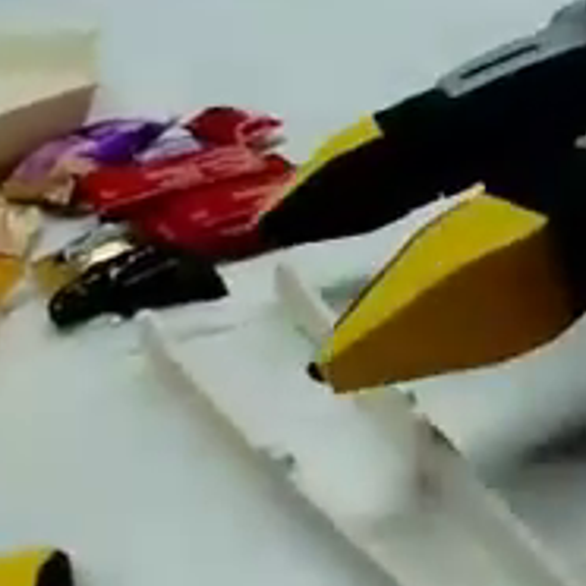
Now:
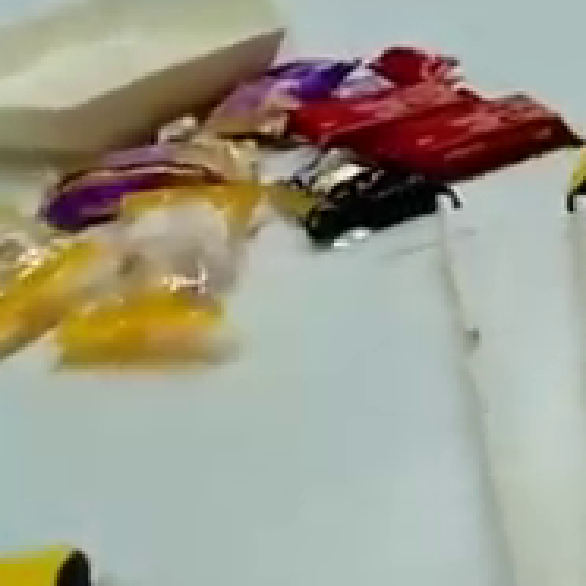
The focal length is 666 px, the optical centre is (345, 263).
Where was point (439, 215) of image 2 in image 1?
[193, 305]
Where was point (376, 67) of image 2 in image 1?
[192, 128]
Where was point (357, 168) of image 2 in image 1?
[122, 246]
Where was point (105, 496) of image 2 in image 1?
out of view
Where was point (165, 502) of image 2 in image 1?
out of view
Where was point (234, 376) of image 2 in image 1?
out of view
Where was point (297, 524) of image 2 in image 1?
out of view
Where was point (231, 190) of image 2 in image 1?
out of view
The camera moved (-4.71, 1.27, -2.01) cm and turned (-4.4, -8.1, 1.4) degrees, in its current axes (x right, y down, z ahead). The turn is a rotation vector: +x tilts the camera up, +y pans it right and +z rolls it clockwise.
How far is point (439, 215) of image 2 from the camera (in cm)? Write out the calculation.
Same point in image 1: (193, 305)
Lens distortion: small
With the camera's turn undone = (193, 305) rotated by (4.4, 8.1, -1.4) degrees = (290, 256)
Disparity in x = 290 - 439 = -149 px
Pixels from centre = 290 - 345 = -55 px
Depth = (focal length · move right - pixels from centre · move ahead) / disparity = (666 · (-4.71) - (-55) · (-2.01)) / (-149) = (-3136.86 - 110.55) / (-149) = -3247.41 / (-149) = 21.8 cm
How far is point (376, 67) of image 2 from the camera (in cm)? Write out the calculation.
Same point in image 1: (192, 128)
Lens distortion: too large to triangulate
Depth by eye ≈ 32.7 cm
